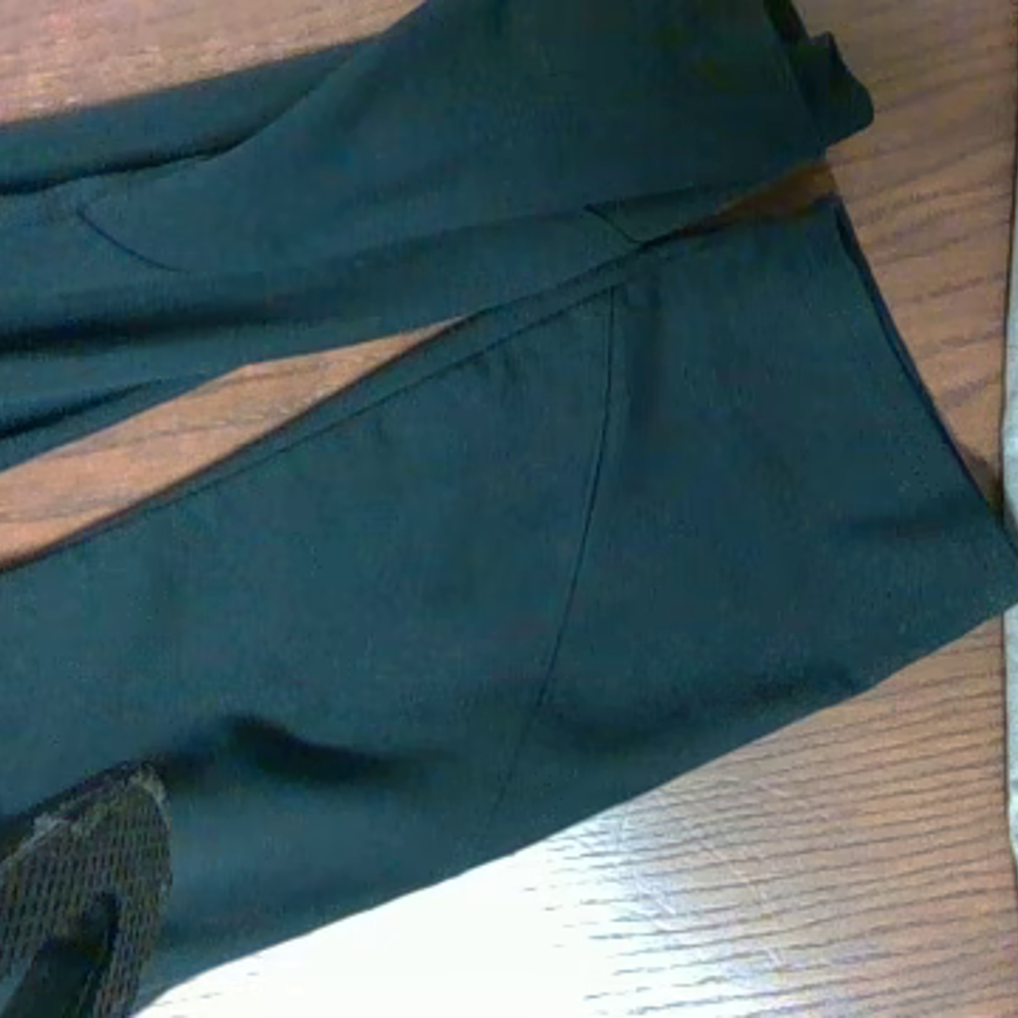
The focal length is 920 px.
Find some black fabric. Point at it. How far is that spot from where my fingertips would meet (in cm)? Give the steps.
Where the fingertips would meet: pixel (614, 842), depth ≈ 9.5 cm
Black fabric: pixel (620, 527), depth ≈ 25.2 cm
Ahead = object depth - fingertip depth = 25.2 - 9.5 = 15.7 cm
Right of the fingertips ≈ 0.1 cm
Down from the fingertips ≈ -2.9 cm
Straight-line distance = √(ahead² + right² + down²) = √(15.7² + 0.1² + (-2.9)²) = 16.0 cm
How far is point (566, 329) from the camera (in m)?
0.25
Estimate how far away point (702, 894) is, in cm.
25.4
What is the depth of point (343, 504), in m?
0.26
